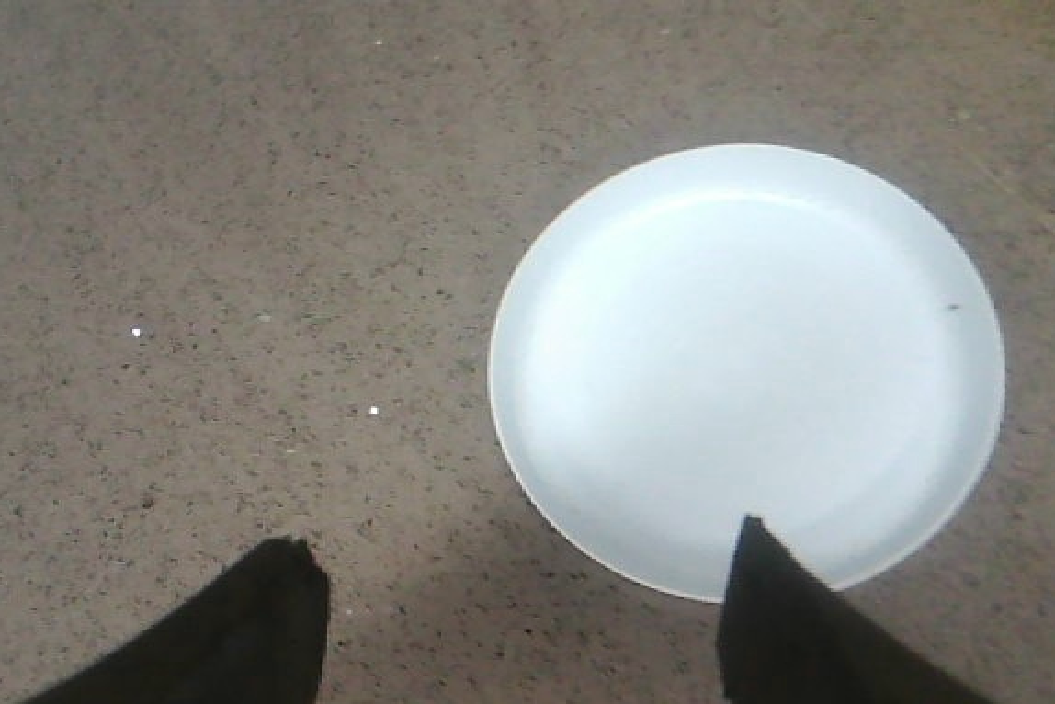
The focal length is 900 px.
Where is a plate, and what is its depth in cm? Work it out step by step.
Position in the image: (745, 329)
Edges: (491, 396), (1000, 344)
Size in pixels = √((1000 - 491)² + (396 - 344)²) = 512 px
Actual size ≈ 18.4 cm
Depth = focal length × actual size / size in pixels = 900 × 18.4 / 512 = 32.3 cm
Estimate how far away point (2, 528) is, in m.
0.374
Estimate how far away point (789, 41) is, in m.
0.401
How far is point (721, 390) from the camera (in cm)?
34.6
